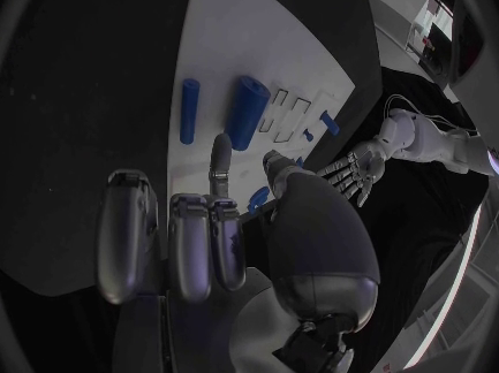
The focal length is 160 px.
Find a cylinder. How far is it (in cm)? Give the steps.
Location: (246, 111)
Opposite edges: (229, 107), (259, 120)
Apparent span = sqrt((259 - 229)^2 + (120 - 107)^2) = 33 px
Physical span: about 3.0 cm
Distance from the camera = focal length * physical span / apparent span = 160 * 3.0 / 33 = 14.5 cm
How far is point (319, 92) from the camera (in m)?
0.227
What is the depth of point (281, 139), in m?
0.228
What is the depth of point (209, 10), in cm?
8.3
